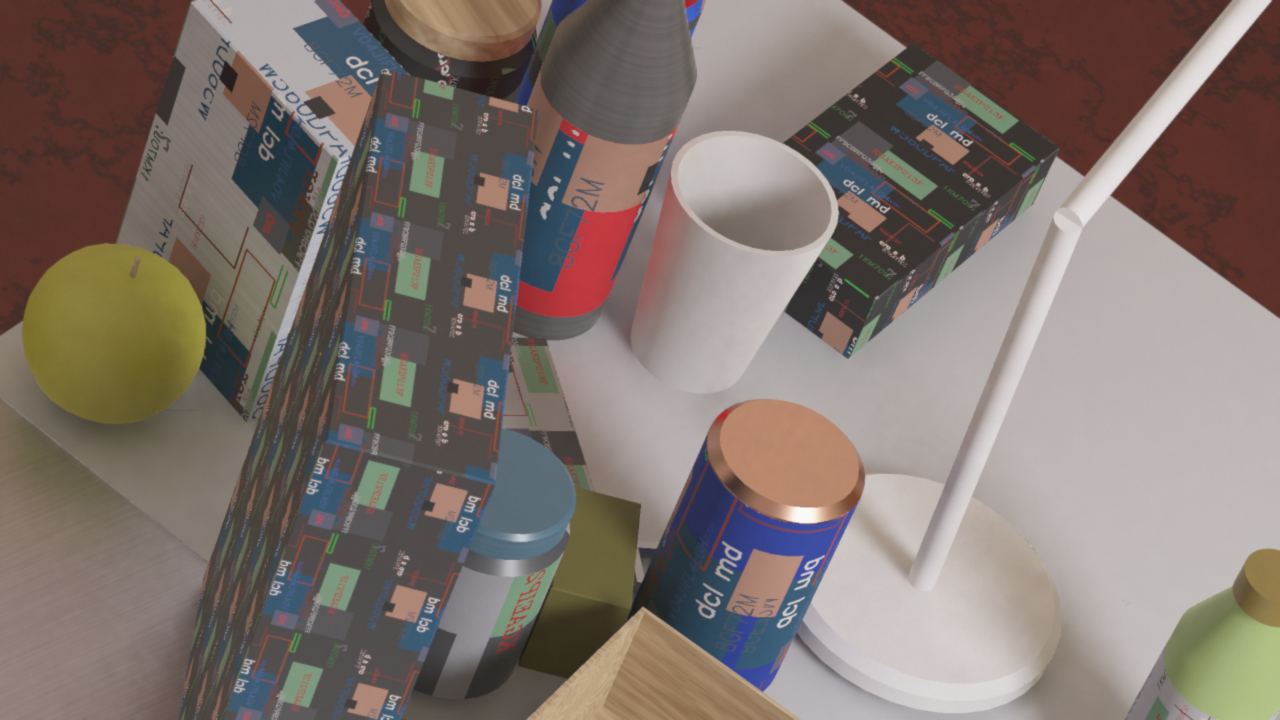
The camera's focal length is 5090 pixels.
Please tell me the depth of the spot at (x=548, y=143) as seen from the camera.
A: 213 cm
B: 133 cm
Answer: A
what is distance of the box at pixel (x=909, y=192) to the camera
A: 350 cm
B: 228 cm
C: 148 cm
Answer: B
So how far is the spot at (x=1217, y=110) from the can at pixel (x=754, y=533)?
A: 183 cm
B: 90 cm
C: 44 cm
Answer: A
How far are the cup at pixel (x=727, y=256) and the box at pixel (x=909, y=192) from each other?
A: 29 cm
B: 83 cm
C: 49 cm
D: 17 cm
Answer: D
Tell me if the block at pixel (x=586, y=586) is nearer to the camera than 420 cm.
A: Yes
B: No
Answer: A
